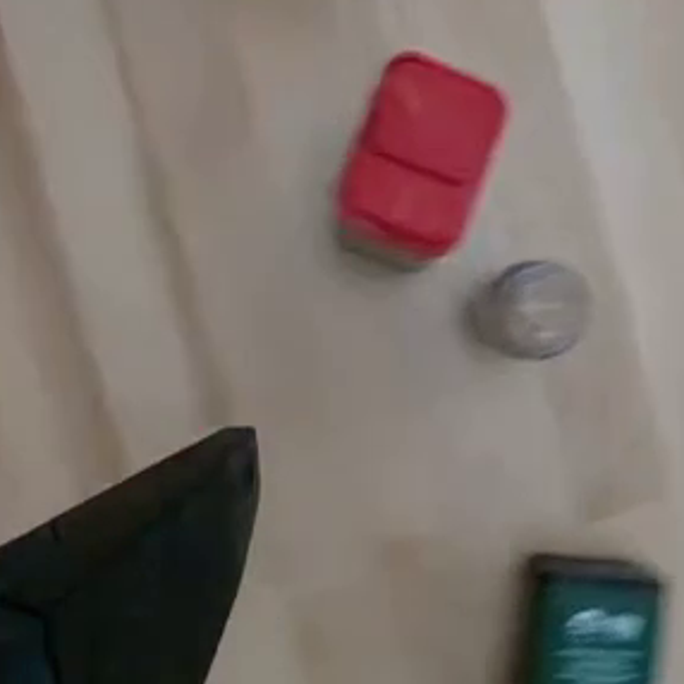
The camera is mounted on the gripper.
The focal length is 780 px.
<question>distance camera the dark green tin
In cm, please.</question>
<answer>32.5 cm</answer>
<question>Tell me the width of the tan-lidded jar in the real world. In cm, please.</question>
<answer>3.9 cm</answer>
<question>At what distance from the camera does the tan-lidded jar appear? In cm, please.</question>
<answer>29.7 cm</answer>
